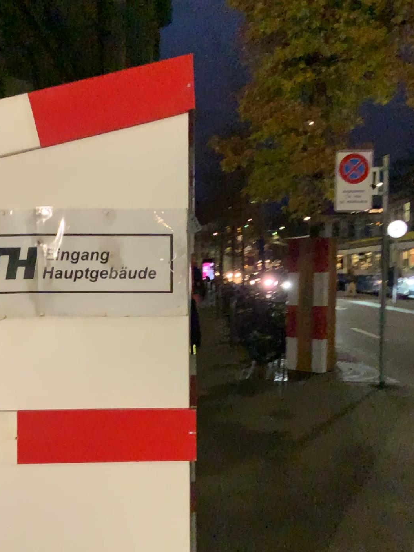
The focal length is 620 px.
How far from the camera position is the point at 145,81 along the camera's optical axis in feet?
5.61

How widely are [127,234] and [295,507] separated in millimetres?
2820

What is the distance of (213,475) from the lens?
4.57 m

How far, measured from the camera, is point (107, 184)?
1.73 meters

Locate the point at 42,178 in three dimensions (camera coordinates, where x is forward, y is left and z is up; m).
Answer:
(1.72, 0.46, 0.27)

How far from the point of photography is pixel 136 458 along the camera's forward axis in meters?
1.71

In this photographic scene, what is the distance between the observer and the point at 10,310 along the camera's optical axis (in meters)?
1.71

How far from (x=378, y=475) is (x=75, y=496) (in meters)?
3.35

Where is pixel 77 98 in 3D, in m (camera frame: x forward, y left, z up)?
(1.70, 0.35, 0.48)

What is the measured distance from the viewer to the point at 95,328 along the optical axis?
5.70 feet

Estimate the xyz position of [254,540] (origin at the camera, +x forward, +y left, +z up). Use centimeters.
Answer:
(342, -26, -146)

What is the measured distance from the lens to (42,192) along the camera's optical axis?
172 centimetres

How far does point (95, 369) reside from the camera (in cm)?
173

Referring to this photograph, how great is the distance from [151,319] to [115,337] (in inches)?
4.4

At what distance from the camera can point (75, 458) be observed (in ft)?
5.60
